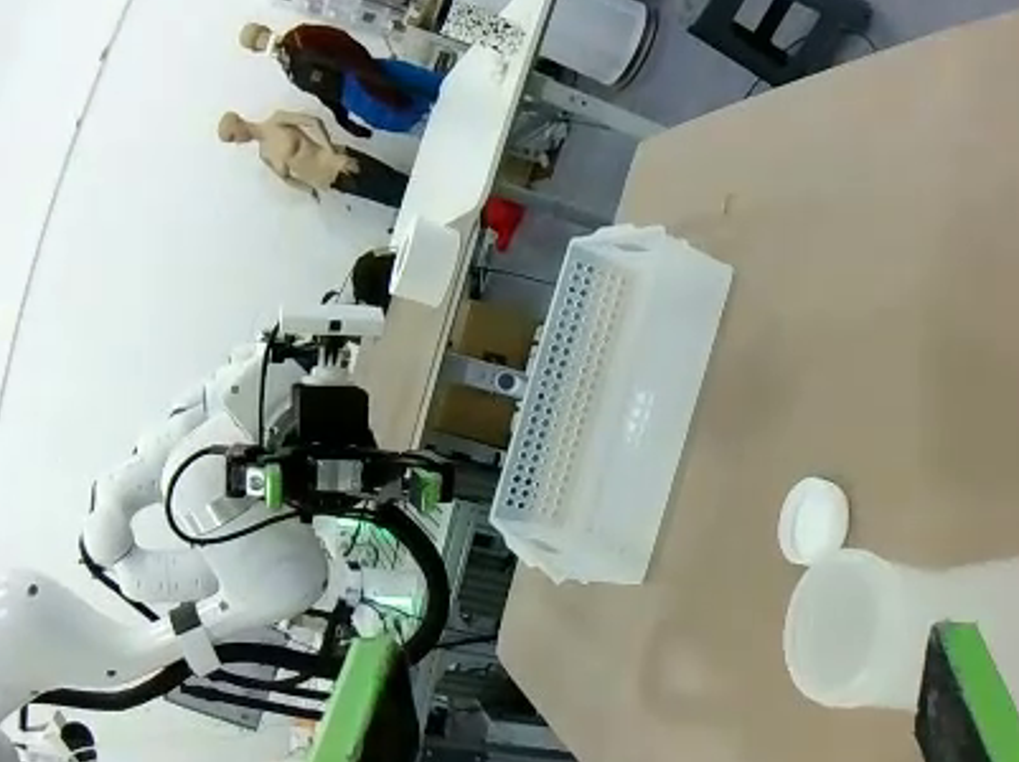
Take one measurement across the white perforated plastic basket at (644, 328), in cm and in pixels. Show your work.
True span ≈ 28.3 cm
Opposite edges: (557, 580), (657, 229)
Span in pixels = √((657 - 557)² + (580 - 229)²) = 365 px
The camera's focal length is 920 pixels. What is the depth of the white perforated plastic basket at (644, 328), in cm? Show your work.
Depth = focal length · true span / span in pixels = 920 · 28.3 / 365 = 71.3 cm
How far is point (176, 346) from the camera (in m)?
3.697
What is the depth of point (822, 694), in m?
0.263
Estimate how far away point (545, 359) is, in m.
0.866
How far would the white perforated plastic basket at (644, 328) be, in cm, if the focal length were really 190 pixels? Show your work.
Depth = focal length · true span / span in pixels = 190 · 28.3 / 365 = 14.7 cm
